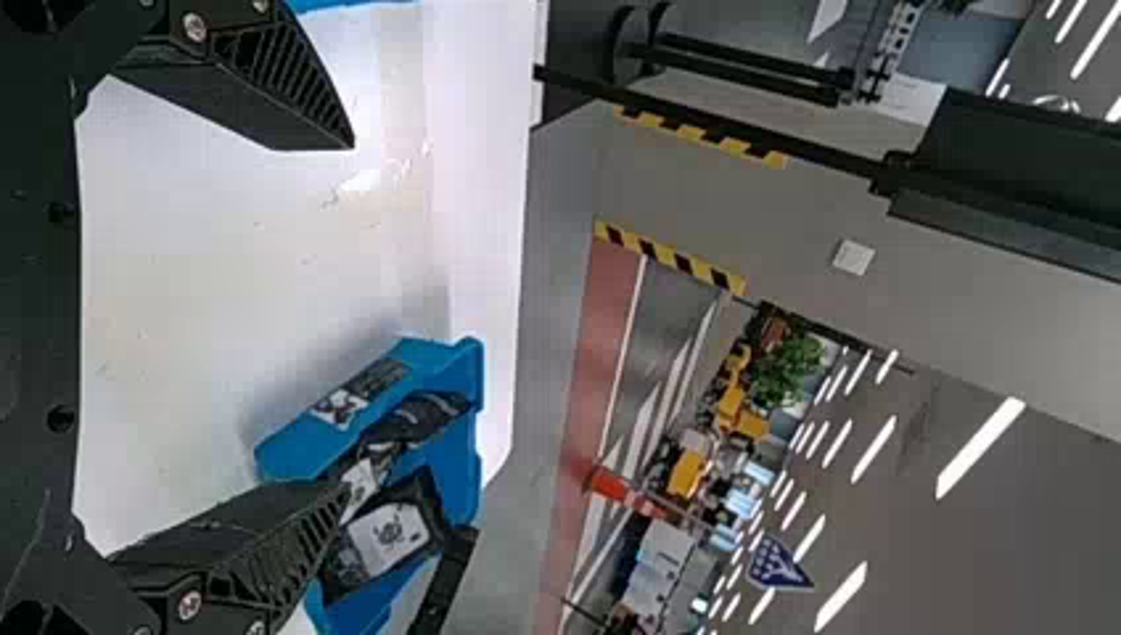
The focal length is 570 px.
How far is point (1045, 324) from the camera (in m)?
2.027
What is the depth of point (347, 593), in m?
0.573
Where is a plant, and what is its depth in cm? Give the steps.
Location: (791, 361)
Edge pixels: (766, 357), (800, 382)
Apparent size = sqrt((800 - 766)**2 + (382 - 357)**2) = 42 px
Actual size ~ 78.3 cm
Distance from the camera = focal length * actual size / apparent size = 570 * 78.3 / 42 = 1062.6 cm
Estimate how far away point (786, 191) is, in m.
2.294
